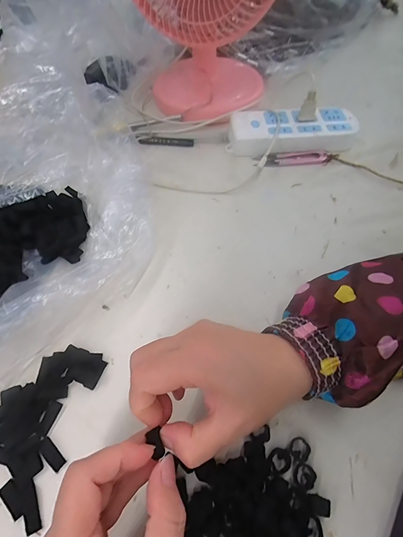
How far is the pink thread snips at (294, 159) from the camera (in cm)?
41.5
